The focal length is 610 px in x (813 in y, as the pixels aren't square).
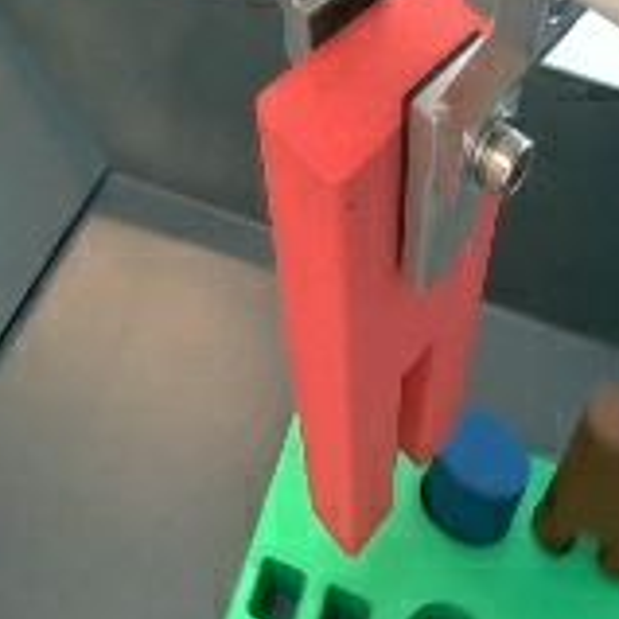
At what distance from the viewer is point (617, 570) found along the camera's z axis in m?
0.324

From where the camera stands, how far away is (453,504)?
327 millimetres

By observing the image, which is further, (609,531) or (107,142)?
(107,142)

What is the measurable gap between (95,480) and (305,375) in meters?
0.304

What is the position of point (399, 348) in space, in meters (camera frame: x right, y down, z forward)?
(0.026, 0.008, 0.175)

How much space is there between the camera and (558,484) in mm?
309

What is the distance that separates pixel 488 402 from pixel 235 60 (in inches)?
10.72

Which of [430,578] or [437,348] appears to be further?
[430,578]

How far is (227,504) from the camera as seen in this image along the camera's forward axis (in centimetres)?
41.9

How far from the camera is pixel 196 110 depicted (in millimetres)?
503

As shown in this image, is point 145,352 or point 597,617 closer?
point 597,617

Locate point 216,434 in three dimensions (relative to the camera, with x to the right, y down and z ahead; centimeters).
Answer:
(-6.7, 6.7, 44.4)

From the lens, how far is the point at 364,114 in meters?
0.123

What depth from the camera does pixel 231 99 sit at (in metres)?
0.486

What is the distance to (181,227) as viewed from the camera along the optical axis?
1.759 ft

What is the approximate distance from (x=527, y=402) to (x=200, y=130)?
1.011ft

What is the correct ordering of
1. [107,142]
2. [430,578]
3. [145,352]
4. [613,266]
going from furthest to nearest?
[107,142] → [145,352] → [613,266] → [430,578]

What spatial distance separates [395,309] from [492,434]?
0.185 m

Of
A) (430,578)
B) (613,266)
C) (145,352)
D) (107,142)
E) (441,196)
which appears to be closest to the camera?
(441,196)

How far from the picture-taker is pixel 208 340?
18.96 inches

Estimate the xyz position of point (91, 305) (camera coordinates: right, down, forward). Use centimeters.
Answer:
(-17.4, -0.2, 50.2)

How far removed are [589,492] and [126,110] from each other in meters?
0.424

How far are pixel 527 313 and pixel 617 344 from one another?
0.232ft
